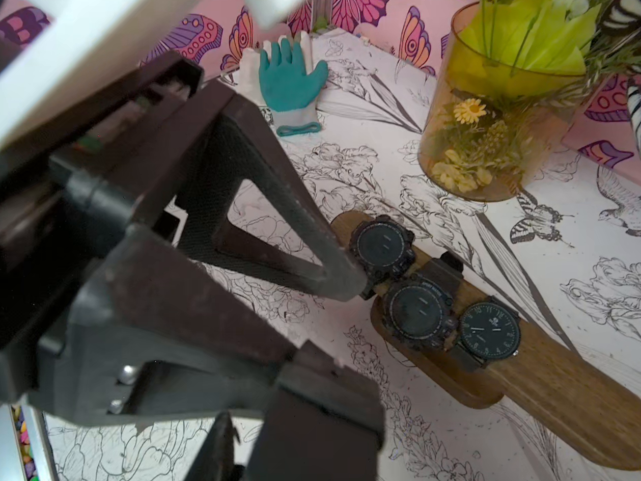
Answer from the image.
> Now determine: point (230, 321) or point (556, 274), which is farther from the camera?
point (556, 274)
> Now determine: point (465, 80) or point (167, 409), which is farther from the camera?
point (465, 80)
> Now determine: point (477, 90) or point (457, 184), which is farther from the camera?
point (457, 184)
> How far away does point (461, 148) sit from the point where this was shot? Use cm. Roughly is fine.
44
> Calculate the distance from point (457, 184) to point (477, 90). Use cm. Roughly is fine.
12
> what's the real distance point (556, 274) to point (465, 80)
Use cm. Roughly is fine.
22
